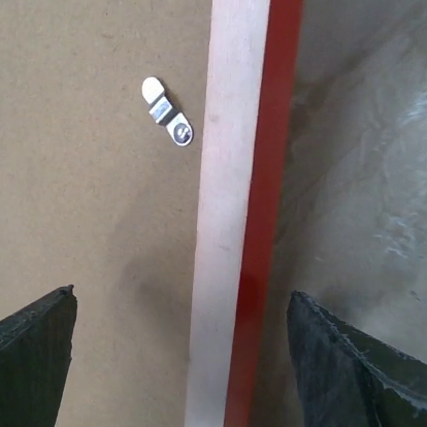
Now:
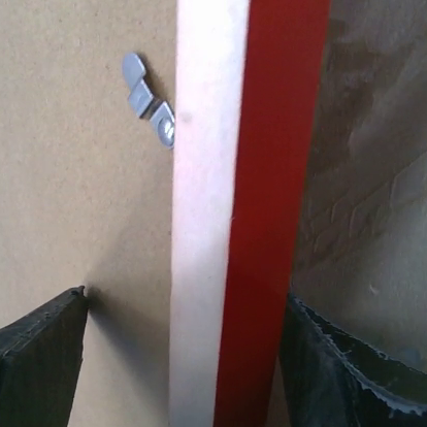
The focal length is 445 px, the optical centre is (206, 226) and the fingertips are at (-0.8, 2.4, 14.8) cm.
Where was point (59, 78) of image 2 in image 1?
[69, 99]
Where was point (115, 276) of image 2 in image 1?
[122, 257]
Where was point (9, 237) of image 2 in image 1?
out of view
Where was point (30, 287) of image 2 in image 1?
[12, 291]
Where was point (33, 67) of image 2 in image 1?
[38, 91]
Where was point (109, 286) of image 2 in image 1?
[116, 267]
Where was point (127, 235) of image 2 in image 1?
[137, 220]
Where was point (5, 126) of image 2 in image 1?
out of view
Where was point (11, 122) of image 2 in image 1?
[4, 139]
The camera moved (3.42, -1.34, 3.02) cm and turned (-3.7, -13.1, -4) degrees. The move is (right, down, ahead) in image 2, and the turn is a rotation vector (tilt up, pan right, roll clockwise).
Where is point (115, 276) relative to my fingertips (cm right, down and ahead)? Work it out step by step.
Match in image 1: (122, 257)
Lens distortion: small
Corrected for the turn = (122, 257) rotated by (3.7, 13.1, 4) degrees = (224, 226)
Disparity in x = 224 - 115 = 109 px
Pixels from centre = 224 - 206 = 18 px
Depth = (focal length · move right - pixels from centre · move ahead) / disparity = (445 · 3.42 - 18 · 3.02) / 109 = (1521.9 - 54.36) / 109 = 1467.54 / 109 = 13.5 cm
Right of the camera = (x - centre x) · depth / focal length = (115 - 206) · 13.5 / 445 = -2.8 cm
Down from the camera = (y - centre y) · depth / focal length = (276 - 226) · 13.5 / 445 = 1.5 cm
Offset = (right, down, depth) - fingertips = (-2.8, 1.5, 13.5) - (-0.8, 2.4, 14.8) = (-2.0, -0.9, -1.3) cm
Between the fingers? maybe
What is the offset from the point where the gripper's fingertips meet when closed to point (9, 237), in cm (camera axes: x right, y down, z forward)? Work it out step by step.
Match in image 1: out of view, so can't triangulate
Estimated depth ≈ 20.3 cm
Right of the camera = (x - centre x) · depth / focal length = (9 - 206) · 20.3 / 445 = -9.0 cm
Down from the camera = (y - centre y) · depth / focal length = (237 - 226) · 20.3 / 445 = 0.5 cm
Offset = (right, down, depth) - fingertips = (-9.0, 0.5, 20.3) - (-0.8, 2.4, 14.8) = (-8.2, -1.9, 5.5) cm
Between the fingers? no
